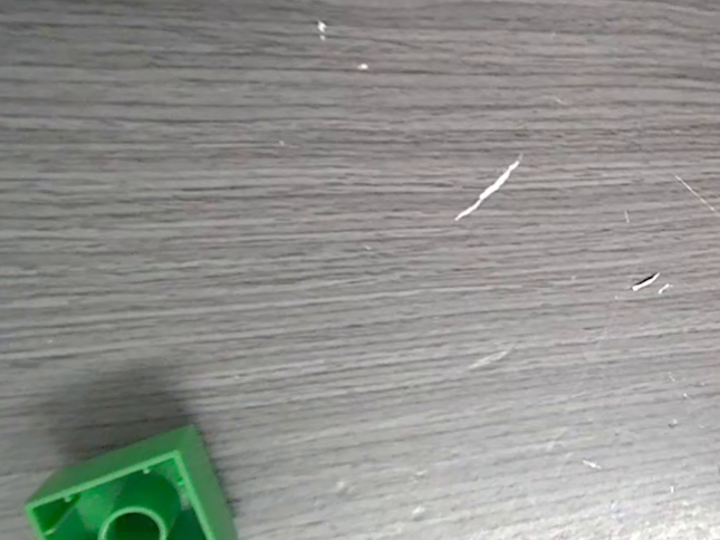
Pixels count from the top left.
Operator: Say the depth of pixel x=401, y=288. Answer in cm. Roughly is fine.
Robot: 22 cm.
Operator: Estimate the camera's range to pixel x=15, y=417. Answer in cm. Roughly is fine.
Robot: 22 cm.
Operator: How much distance lies between pixel x=131, y=55 and pixel x=286, y=469, point to point, in cm? Roughly is fine.
Robot: 10 cm.
Operator: Quick one: depth of pixel x=286, y=469, in cm? Roughly is fine.
Robot: 22 cm.
Operator: How far from the camera would you say pixel x=55, y=510 is, in cm? Roughly is fine.
Robot: 21 cm.
Operator: Looking at this photo, what's the depth of pixel x=173, y=105, in cm? Roughly is fine.
Robot: 21 cm.
